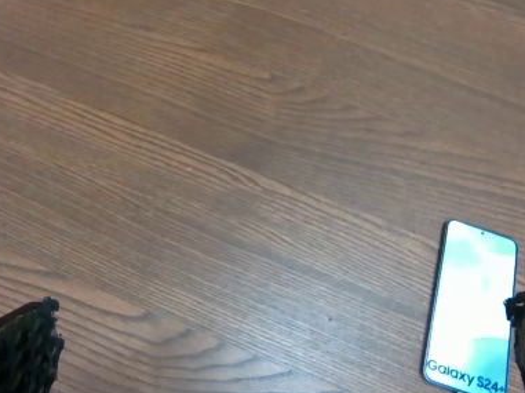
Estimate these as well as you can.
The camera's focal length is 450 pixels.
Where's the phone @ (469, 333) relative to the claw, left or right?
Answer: right
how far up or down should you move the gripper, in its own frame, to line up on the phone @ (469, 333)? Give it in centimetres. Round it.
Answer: 24 down
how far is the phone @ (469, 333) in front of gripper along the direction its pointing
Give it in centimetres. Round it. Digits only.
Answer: 23
